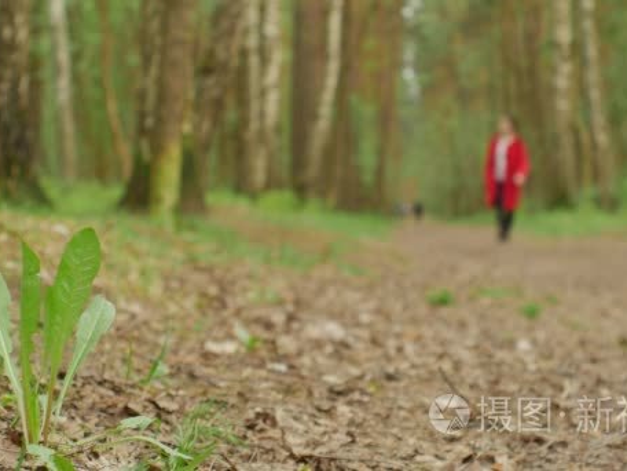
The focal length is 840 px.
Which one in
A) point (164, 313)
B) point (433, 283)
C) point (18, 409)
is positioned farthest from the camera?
point (433, 283)

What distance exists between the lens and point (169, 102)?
803 centimetres

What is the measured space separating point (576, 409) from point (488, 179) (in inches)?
405

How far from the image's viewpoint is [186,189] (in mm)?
9549

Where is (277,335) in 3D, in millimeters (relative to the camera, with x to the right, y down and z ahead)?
(-206, 564, 4743)

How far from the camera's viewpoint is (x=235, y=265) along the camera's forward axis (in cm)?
681

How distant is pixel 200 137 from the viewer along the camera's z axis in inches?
377

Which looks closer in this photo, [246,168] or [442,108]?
[246,168]

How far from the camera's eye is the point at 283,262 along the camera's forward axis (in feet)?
25.8

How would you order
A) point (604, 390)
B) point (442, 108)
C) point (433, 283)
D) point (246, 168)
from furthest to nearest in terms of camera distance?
point (442, 108) → point (246, 168) → point (433, 283) → point (604, 390)

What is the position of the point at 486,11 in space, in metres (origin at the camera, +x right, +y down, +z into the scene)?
(6.17, -7.99, 29.96)

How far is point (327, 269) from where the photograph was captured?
819 cm

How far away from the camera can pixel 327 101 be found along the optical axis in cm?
1780

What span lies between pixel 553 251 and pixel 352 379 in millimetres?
8687

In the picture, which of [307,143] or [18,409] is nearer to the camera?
[18,409]

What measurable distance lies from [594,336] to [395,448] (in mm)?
3258

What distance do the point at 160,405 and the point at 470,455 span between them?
1048mm

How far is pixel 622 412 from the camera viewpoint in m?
3.26

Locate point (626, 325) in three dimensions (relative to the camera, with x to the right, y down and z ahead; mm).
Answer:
(2281, 657, 6110)

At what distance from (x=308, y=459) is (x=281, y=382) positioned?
1.17m

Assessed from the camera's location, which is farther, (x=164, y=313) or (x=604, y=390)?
(x=164, y=313)

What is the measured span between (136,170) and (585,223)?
402 inches

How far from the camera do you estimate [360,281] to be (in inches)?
301
